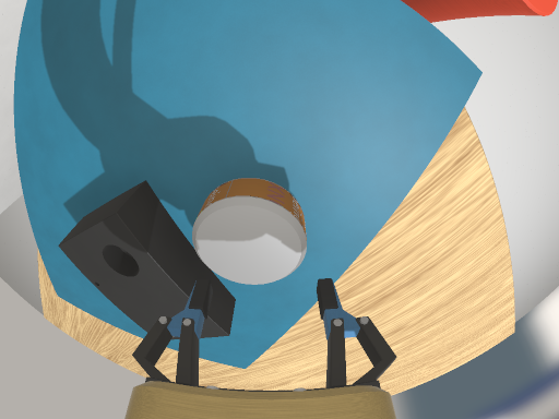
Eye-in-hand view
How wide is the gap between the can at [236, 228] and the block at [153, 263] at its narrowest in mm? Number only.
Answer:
24
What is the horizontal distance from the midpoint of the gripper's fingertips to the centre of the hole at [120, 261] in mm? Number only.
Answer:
120
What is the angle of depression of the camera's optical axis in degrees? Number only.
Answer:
56
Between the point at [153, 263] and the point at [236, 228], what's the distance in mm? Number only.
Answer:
73
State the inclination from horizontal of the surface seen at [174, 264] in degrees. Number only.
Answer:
90
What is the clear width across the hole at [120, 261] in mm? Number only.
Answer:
36
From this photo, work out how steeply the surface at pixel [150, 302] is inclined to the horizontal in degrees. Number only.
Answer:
0
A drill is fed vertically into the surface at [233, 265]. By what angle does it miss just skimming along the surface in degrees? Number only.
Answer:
90
